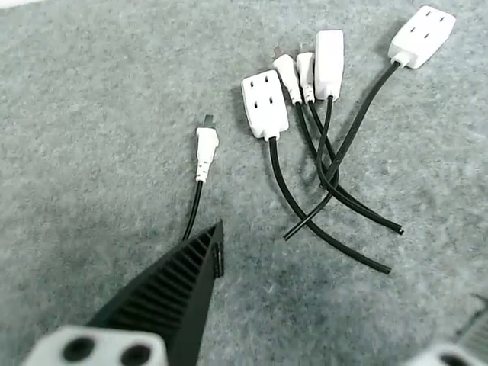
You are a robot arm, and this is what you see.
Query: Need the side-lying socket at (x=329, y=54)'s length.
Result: 5 centimetres
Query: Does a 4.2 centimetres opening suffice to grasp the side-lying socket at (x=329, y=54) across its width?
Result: yes
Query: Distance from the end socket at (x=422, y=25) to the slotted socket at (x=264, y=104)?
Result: 14 centimetres
